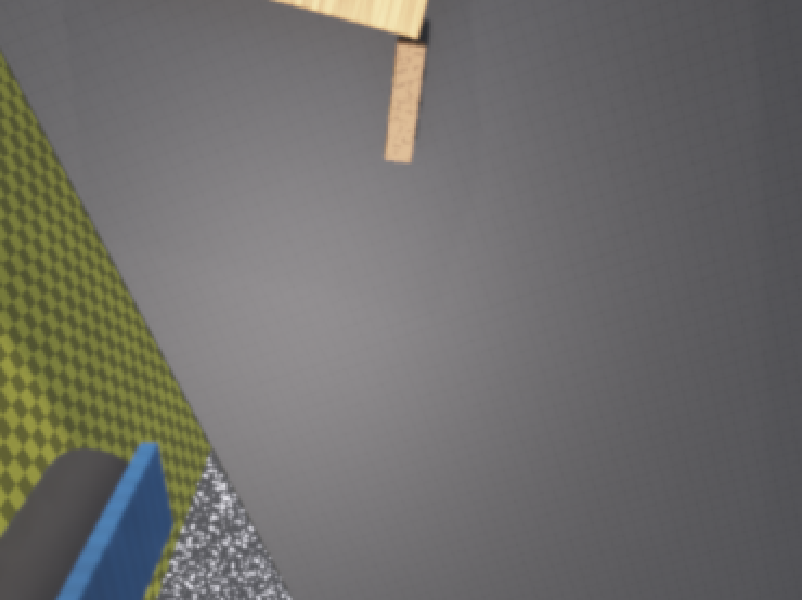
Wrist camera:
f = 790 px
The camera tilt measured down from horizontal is 68°.
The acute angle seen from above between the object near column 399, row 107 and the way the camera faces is 10°.
